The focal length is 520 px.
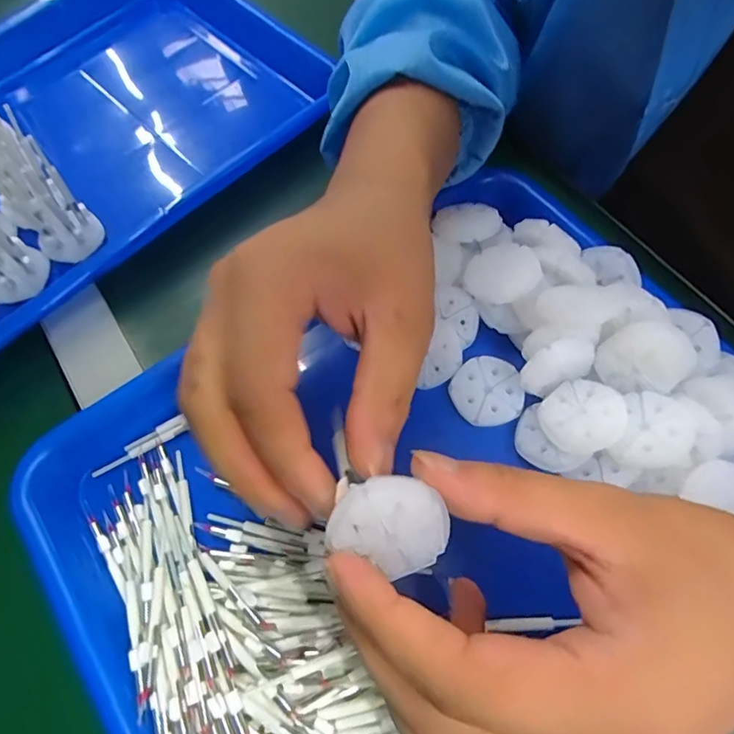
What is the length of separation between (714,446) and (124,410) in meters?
0.285

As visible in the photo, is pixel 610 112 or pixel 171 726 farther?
pixel 610 112

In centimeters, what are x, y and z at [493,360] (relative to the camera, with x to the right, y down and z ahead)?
(6.8, -0.3, 28.4)

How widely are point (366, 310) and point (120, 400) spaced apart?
15.6 cm

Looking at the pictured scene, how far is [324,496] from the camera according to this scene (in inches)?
6.60

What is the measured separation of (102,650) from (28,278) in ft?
0.722

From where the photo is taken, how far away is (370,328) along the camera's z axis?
0.184 meters

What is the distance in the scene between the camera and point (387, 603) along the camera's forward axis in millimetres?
143

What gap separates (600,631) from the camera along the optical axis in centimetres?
13.4

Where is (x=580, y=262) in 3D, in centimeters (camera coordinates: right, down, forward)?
(11.2, -5.4, 27.5)

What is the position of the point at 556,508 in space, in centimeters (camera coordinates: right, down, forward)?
(5.6, 4.2, 15.4)

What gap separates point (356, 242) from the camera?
7.36 inches

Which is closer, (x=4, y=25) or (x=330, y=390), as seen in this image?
(x=330, y=390)

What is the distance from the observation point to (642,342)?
9.85 inches

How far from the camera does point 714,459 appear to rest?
0.771ft

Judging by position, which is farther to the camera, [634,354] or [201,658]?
[634,354]

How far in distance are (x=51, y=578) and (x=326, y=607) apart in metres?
0.127

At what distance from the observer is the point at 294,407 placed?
6.53 inches

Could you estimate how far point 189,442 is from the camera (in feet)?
0.909

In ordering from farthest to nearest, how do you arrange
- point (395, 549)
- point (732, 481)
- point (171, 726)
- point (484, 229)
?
1. point (484, 229)
2. point (732, 481)
3. point (171, 726)
4. point (395, 549)

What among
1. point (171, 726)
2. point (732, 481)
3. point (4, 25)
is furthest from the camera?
point (4, 25)

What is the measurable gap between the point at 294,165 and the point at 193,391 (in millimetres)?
238

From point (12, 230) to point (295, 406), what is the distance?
28.7 cm
